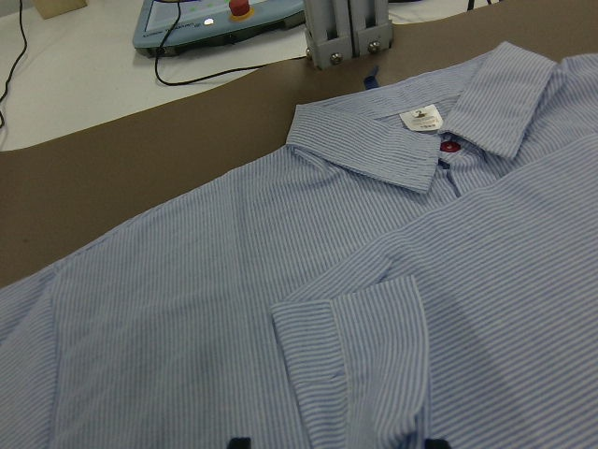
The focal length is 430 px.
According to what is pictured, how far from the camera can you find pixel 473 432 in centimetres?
17.3

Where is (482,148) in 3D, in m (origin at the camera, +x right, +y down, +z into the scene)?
(0.112, -0.046, 0.265)

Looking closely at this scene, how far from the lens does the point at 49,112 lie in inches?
24.58

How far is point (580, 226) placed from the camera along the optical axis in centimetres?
22.9

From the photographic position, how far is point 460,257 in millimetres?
231

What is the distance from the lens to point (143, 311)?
0.249 m

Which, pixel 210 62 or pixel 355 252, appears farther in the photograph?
pixel 210 62

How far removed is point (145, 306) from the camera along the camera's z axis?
251 mm

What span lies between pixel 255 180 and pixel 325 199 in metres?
0.055

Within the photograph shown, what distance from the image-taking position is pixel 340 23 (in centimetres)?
33.4

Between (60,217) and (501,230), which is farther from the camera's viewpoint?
(60,217)

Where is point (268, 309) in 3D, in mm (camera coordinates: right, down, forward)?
(-17, 47, 235)

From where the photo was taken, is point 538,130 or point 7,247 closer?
point 538,130

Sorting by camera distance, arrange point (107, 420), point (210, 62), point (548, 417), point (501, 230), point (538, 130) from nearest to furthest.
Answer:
1. point (548, 417)
2. point (107, 420)
3. point (501, 230)
4. point (538, 130)
5. point (210, 62)

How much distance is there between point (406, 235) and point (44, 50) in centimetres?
78.7

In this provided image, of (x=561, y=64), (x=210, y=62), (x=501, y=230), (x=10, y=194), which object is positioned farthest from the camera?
(x=210, y=62)

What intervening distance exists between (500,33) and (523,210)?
188mm

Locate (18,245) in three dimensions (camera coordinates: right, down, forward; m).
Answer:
(-0.200, 0.016, 0.306)

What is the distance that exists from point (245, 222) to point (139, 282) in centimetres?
7.4

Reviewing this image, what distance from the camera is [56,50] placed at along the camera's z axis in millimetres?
745

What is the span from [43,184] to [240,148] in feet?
0.534

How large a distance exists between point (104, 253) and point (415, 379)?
0.676 ft

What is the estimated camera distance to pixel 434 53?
35.0cm
